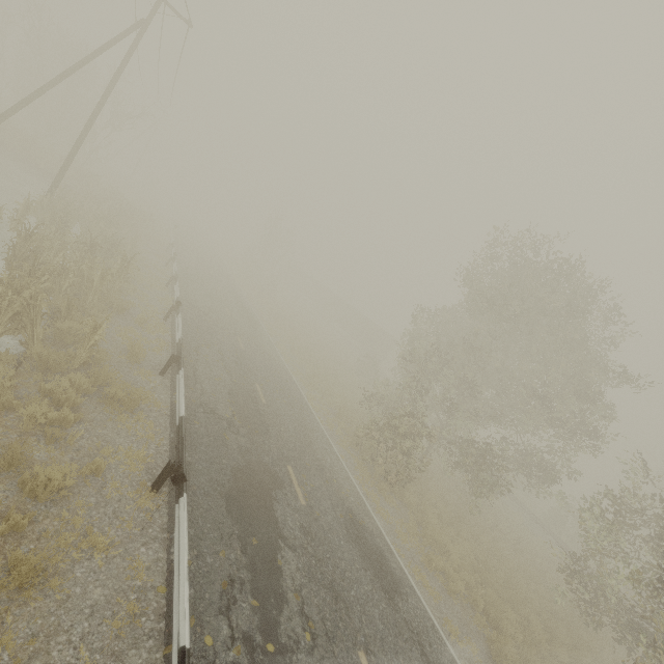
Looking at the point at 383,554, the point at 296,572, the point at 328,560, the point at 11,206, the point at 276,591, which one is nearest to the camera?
the point at 276,591

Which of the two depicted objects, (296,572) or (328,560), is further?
(328,560)

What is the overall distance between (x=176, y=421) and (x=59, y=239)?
873 centimetres

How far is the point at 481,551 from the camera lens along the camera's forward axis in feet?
50.2

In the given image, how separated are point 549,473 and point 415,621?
1291cm

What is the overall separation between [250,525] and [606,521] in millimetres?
13002

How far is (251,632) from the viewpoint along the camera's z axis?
5695 millimetres

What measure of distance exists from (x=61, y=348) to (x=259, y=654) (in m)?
8.88

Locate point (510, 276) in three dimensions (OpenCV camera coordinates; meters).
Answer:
(10.28, -3.19, 19.06)

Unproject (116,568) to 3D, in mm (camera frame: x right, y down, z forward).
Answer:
(-3528, 3868, 5441)

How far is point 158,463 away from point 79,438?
5.60 ft

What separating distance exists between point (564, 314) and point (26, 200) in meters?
25.0

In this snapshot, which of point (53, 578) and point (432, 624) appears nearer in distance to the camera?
point (53, 578)

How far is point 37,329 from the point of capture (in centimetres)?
853

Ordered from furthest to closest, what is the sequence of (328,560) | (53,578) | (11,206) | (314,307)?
1. (314,307)
2. (11,206)
3. (328,560)
4. (53,578)

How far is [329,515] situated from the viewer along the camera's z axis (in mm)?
9984

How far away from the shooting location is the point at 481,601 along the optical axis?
11383mm

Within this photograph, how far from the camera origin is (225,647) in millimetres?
5266

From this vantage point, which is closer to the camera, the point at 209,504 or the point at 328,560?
the point at 209,504

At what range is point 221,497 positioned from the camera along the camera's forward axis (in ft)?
26.0

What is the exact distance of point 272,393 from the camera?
1526 cm

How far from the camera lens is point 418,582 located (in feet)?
34.3
